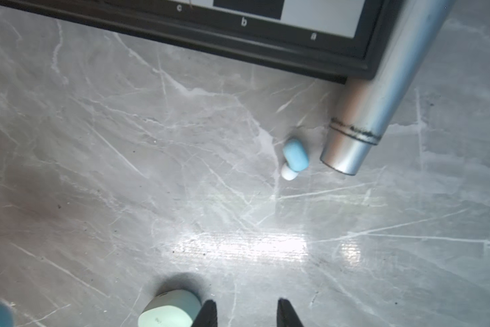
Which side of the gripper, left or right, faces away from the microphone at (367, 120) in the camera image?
Left
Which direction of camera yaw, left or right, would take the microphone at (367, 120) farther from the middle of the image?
Left
